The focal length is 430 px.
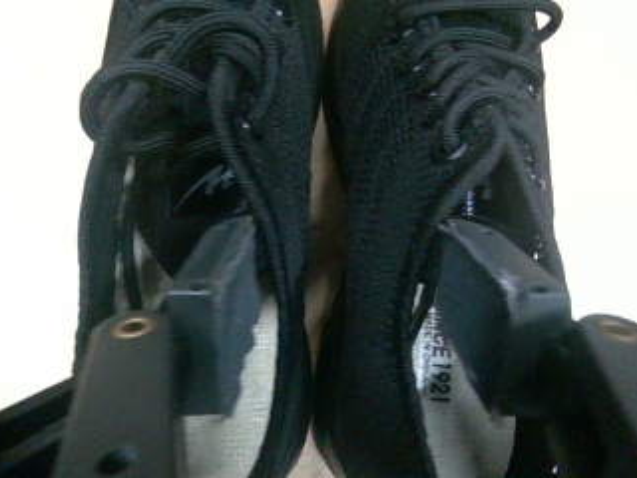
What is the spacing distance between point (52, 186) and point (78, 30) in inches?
3.29

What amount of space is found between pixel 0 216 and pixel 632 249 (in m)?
0.31

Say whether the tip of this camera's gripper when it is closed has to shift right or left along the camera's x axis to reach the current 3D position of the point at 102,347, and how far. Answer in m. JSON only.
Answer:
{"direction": "left", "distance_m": 0.041}

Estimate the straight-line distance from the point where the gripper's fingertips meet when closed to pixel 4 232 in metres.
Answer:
0.18

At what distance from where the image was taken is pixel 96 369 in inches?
2.44

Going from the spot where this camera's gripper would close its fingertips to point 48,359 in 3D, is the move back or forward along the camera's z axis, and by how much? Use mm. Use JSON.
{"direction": "forward", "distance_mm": 77}

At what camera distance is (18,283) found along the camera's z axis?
0.637 feet

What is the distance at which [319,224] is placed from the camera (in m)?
0.20

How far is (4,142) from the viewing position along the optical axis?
0.20 m

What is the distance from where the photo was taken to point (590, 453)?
6.6 cm

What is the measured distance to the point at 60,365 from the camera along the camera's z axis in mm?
190

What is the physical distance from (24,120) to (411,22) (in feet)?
0.61

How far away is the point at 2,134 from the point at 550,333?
0.800ft

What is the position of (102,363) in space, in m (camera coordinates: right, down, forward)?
(-0.032, 0.019, 0.063)

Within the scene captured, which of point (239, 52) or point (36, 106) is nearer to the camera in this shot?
point (239, 52)

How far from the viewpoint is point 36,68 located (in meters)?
0.21

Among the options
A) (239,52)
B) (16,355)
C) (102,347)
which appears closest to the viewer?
(102,347)

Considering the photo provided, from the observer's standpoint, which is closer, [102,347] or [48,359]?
[102,347]

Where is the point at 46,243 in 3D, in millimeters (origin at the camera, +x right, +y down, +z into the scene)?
(-128, 2, 198)

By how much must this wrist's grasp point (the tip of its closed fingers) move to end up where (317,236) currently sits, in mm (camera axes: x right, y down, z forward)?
(-8, -8, 92)

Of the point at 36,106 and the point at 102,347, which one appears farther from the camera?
the point at 36,106

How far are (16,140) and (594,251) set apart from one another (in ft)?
0.96

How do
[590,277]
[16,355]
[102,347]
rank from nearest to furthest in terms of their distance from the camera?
[102,347]
[16,355]
[590,277]

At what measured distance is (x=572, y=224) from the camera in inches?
8.69

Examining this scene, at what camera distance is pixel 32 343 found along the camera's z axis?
190mm

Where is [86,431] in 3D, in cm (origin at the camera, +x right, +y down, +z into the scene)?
(-2.9, 2.4, 5.2)

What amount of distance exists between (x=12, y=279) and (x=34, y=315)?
2.0 cm
